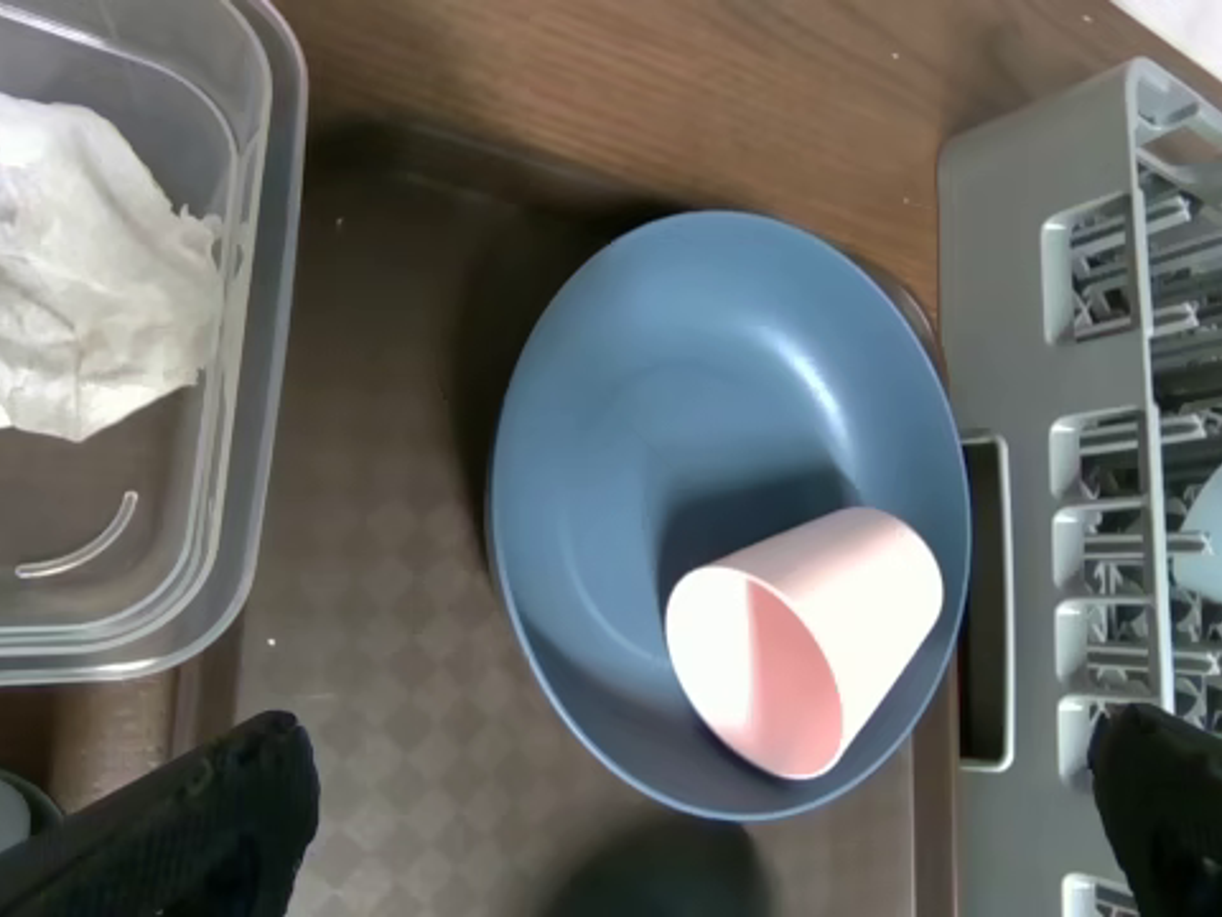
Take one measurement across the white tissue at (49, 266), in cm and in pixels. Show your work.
True size ≈ 6.6 cm
Edges: (49, 105), (49, 434)
Apparent size = 434 - 105 = 329 px
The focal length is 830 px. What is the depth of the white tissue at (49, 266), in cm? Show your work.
Distance from the camera = focal length × true size / apparent size = 830 × 6.6 / 329 = 16.7 cm
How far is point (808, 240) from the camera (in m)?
0.301
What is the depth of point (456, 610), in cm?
26.1
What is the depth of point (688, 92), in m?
0.344
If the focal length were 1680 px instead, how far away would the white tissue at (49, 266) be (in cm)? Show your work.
Distance from the camera = focal length × true size / apparent size = 1680 × 6.6 / 329 = 33.7 cm
